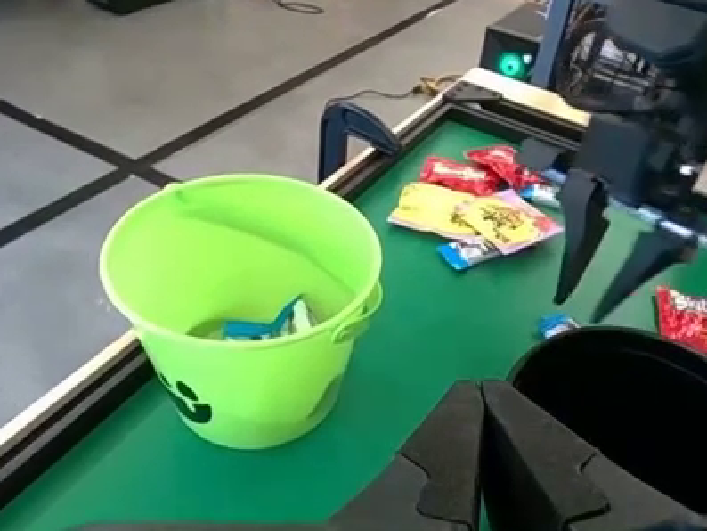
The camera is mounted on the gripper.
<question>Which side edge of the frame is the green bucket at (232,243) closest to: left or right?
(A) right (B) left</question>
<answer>B</answer>
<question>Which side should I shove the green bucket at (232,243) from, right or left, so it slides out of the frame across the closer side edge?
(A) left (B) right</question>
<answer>B</answer>
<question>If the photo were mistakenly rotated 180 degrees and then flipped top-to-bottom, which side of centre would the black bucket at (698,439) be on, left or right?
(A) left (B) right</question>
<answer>A</answer>
